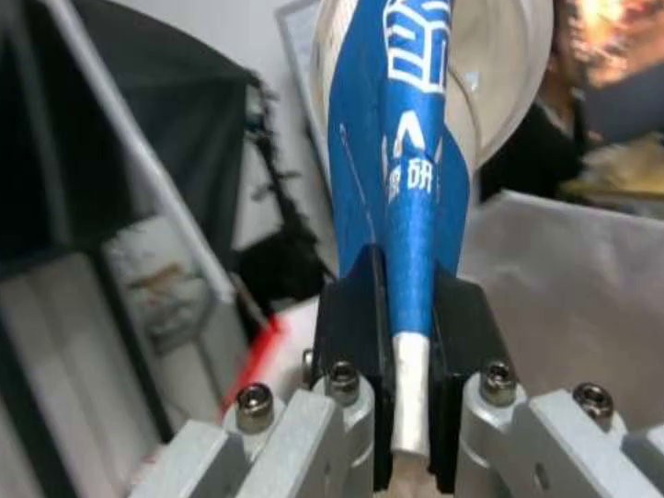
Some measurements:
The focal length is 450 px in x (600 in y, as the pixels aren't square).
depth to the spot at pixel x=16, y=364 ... 30.2 inches
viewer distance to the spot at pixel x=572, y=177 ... 54.8 inches
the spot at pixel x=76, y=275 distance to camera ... 43.1 inches
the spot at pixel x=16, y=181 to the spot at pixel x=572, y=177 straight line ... 57.2 inches
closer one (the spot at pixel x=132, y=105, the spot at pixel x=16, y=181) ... the spot at pixel x=16, y=181
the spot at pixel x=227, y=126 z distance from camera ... 48.7 inches
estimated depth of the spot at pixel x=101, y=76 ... 38.6 inches
